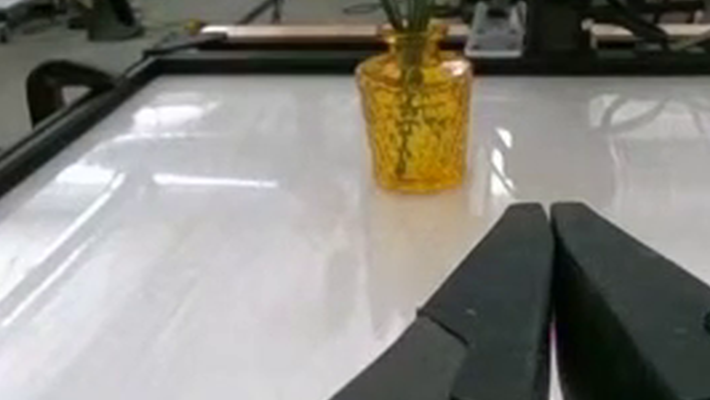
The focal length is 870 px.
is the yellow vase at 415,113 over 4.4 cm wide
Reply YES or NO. YES
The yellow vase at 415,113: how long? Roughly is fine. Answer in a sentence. I make the yellow vase at 415,113 about 10 cm.
